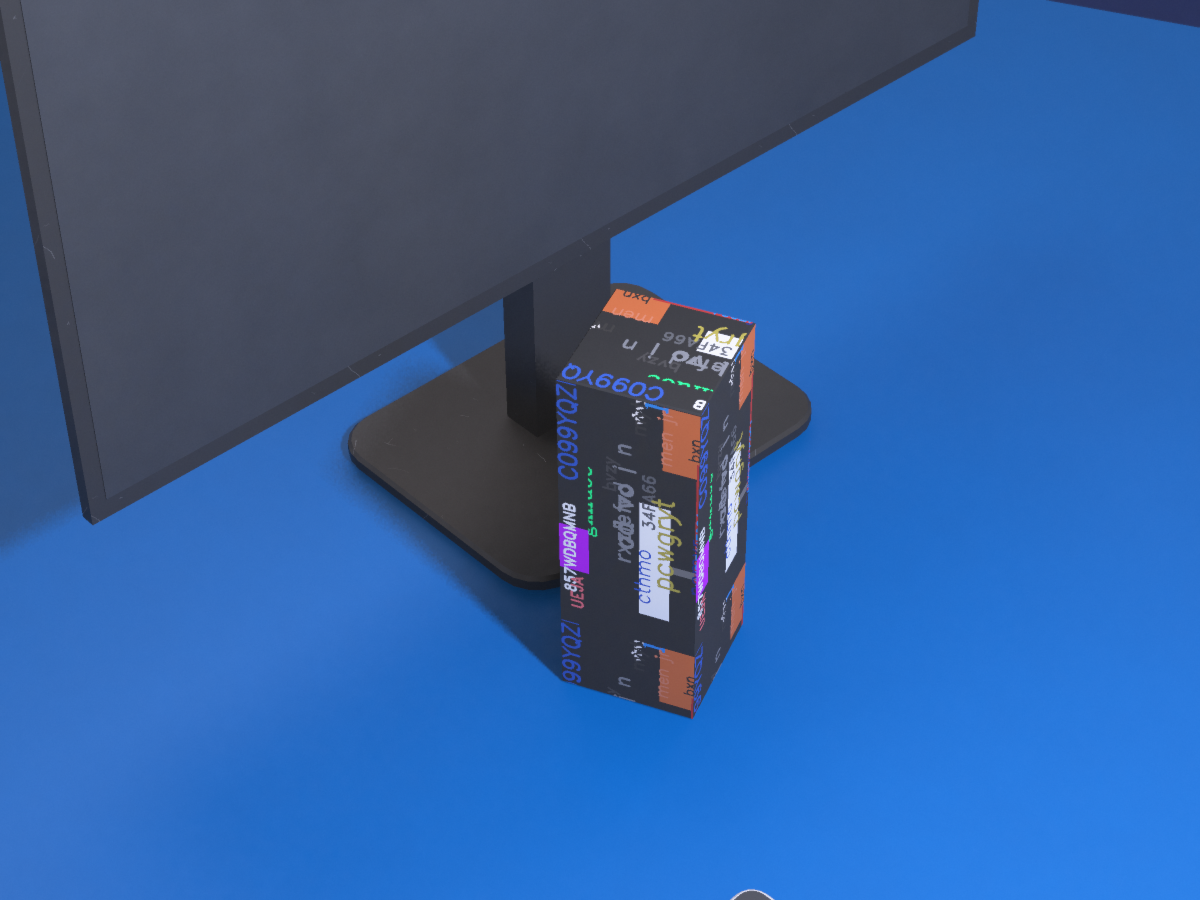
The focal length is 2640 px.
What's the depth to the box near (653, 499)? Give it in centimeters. 122cm
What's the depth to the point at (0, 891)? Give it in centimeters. 122cm
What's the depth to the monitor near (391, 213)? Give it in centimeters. 126cm
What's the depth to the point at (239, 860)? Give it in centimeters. 123cm
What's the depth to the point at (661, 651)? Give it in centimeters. 128cm
